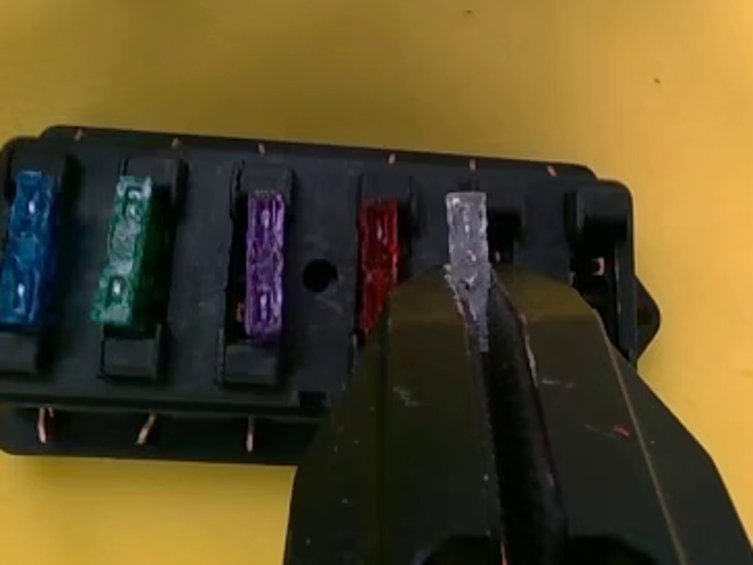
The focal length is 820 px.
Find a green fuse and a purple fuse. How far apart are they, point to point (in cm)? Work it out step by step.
Green fuse: at (123, 299), depth ~ 10.4 cm
Purple fuse: at (265, 210), depth ~ 11.2 cm
Gap in the image plane ~ 2.0 cm
Depth gap = 11.2 - 10.4 = 0.8 cm
Distance = sqrt(gap in the image plane**2 + depth gap**2) = sqrt(2.0**2 + 0.8**2) = 2.2 cm
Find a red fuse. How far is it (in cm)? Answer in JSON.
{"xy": [381, 224], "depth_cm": 11.3}
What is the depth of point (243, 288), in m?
0.111
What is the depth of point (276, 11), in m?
0.146
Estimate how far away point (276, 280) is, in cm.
10.8
